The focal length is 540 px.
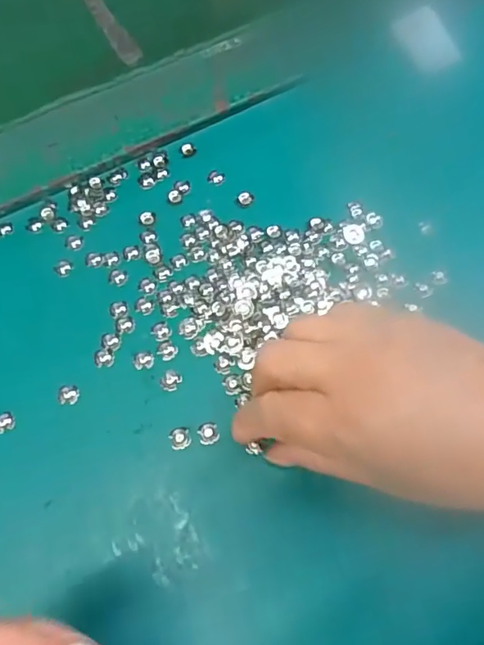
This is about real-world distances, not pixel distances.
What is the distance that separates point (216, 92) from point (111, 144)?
7.3cm

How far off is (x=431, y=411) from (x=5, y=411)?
0.199 m

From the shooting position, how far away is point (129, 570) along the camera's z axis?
0.245m

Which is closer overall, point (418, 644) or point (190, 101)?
point (418, 644)

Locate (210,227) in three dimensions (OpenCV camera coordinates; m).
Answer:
(-0.018, -0.054, 0.303)

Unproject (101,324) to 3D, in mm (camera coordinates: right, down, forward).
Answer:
(-74, 1, 284)

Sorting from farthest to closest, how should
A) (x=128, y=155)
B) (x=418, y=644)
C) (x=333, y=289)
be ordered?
(x=128, y=155), (x=333, y=289), (x=418, y=644)

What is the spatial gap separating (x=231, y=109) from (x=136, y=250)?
108 mm

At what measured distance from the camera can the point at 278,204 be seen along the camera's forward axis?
312 mm

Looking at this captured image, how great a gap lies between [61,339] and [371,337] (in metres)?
0.164

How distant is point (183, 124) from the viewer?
320mm

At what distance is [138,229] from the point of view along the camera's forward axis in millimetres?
304

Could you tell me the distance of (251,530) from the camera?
25.1 centimetres

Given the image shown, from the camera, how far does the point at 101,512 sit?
0.832 ft

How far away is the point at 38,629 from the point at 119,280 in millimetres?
179

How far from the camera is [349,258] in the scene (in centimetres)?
29.7

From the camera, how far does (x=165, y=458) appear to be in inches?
10.26

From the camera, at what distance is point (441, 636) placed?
9.41 inches

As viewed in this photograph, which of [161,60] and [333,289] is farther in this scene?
[161,60]

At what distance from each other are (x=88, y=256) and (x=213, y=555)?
0.550 ft

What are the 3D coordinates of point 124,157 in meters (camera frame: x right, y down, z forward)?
(-0.070, -0.098, 0.316)

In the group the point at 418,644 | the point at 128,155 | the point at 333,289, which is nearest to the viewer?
the point at 418,644

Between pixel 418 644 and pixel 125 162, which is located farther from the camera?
pixel 125 162
